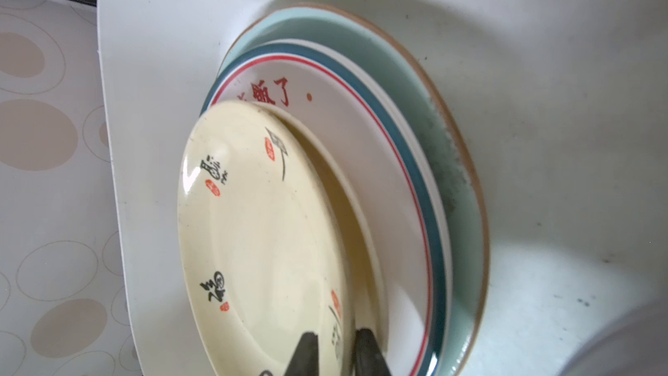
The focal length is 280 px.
gripper line-up move for the cream plate at pixel (258, 231): left 4.0 cm; up 0.0 cm
gripper advance to level with the cream plate at pixel (258, 231): 6.3 cm
